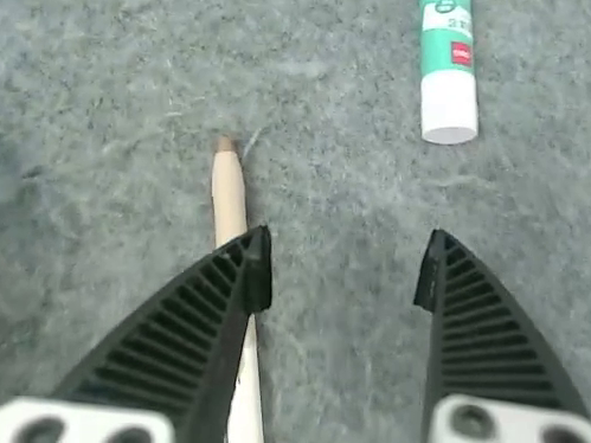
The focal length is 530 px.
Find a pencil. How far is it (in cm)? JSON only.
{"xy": [231, 188], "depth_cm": 18.2}
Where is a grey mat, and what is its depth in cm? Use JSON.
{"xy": [70, 18], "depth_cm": 20.1}
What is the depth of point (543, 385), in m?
0.09
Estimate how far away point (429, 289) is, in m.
0.12
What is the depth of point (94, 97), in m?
0.19
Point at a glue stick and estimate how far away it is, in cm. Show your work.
Location: (448, 42)
Edges: (420, 39), (473, 38)
Size in pixels = √((473 − 420)² + (39 − 38)²) = 53 px
Physical size ≈ 2.0 cm
Distance from the camera = focal length × physical size ÷ size in pixels = 530 × 2.0 ÷ 53 = 20.0 cm
